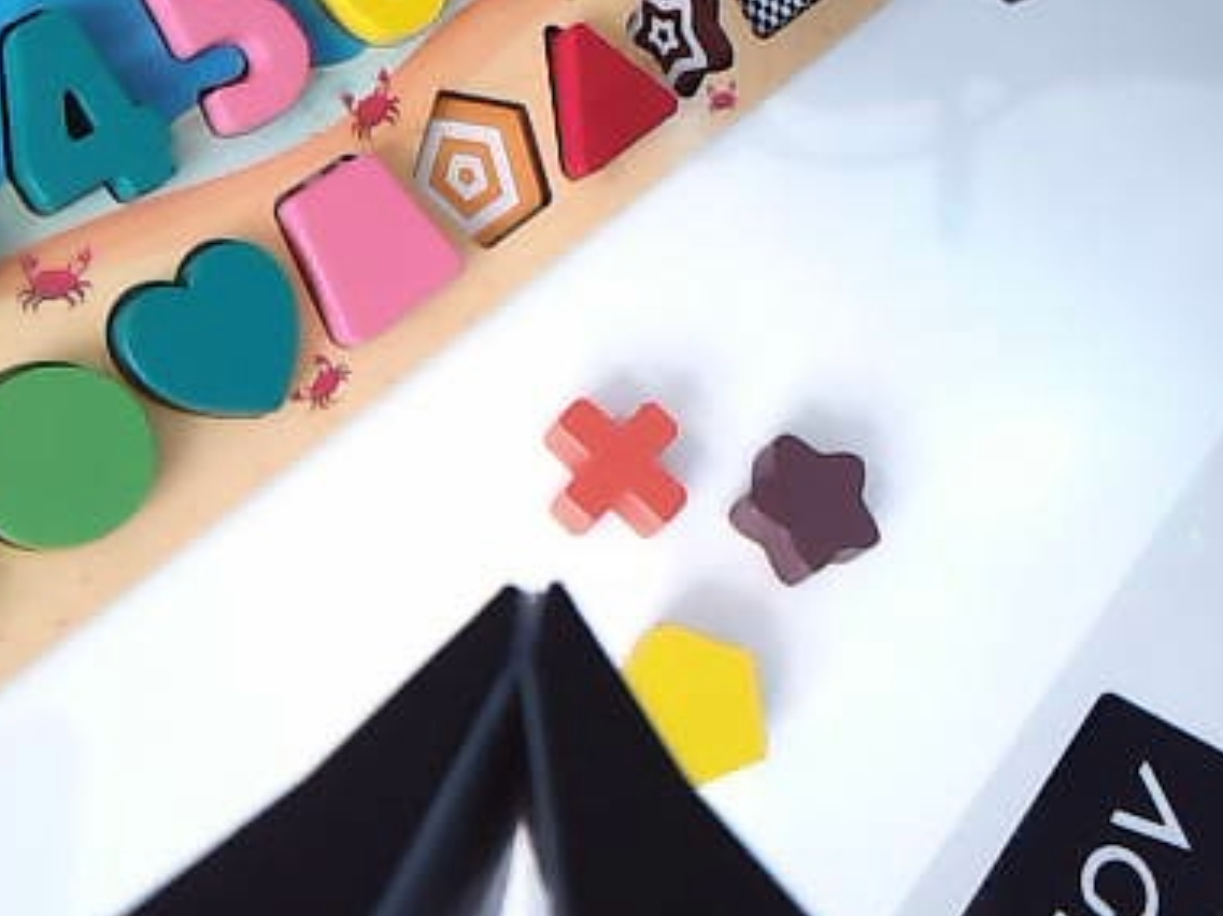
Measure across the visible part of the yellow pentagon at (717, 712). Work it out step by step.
Physical size: about 3.3 cm
Opposite edges: (663, 624), (750, 764)
Size in pixels = sqrt((750 - 663)^2 + (764 - 624)^2) = 165 px
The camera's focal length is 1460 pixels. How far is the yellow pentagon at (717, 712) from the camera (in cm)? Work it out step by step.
Distance = focal length * physical size / size in pixels = 1460 * 3.3 / 165 = 29.2 cm
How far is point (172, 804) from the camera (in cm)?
26.2
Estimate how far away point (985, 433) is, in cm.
36.8
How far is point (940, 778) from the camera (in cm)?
32.7
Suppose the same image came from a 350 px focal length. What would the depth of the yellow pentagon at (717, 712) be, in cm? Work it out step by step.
Distance = focal length * physical size / size in pixels = 350 * 3.3 / 165 = 7.0 cm
